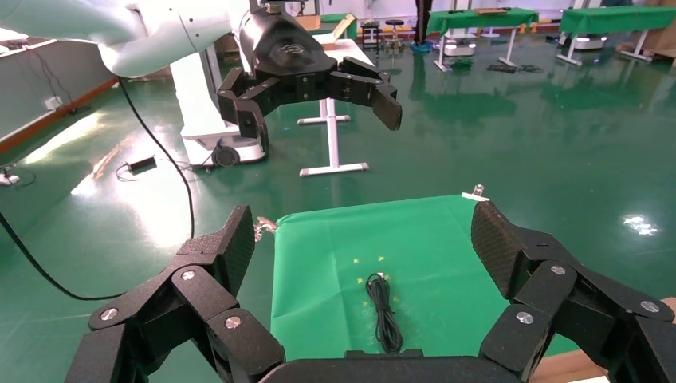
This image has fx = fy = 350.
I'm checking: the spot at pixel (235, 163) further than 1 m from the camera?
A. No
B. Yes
B. Yes
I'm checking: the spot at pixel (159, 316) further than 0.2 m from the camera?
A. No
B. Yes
A. No
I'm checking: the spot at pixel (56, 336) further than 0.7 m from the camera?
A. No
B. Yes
B. Yes
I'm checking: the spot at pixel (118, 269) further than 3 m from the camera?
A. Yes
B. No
B. No
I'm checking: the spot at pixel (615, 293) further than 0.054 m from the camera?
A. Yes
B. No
A. Yes
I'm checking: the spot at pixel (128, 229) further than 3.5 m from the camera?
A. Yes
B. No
B. No
